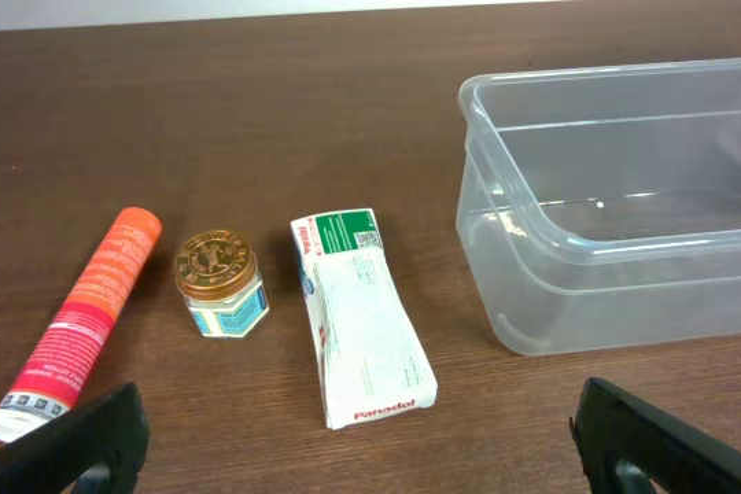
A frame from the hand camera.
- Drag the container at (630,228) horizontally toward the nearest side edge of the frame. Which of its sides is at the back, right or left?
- left
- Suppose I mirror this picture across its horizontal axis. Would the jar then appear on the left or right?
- left
